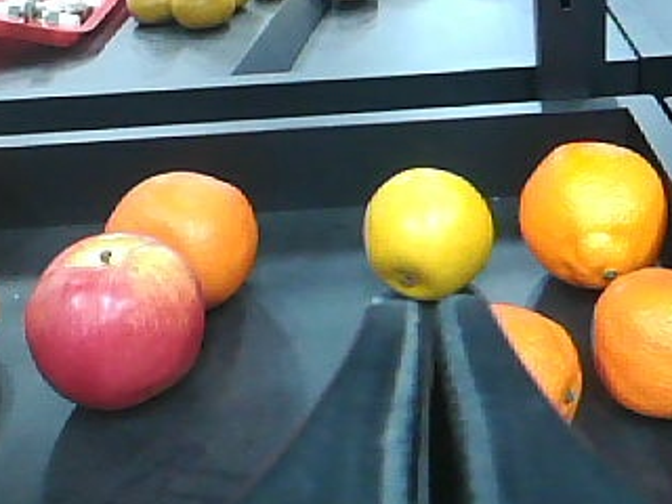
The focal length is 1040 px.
Farther one, point <439, 429> or point <87, 108>? point <87, 108>
What depth would a depth sensor at the camera report for point <200, 330> (inches)? 24.3
Point <484, 288> is how far from the camera (inches)? 26.9
Which is closer: point <59, 427>, point <622, 347>? point <622, 347>
What is the true 3D distance from point <622, 347> to point <439, 429> (inches)? 17.6
Using depth, how far is point <305, 259> from point <87, 108> (inches)? 10.6
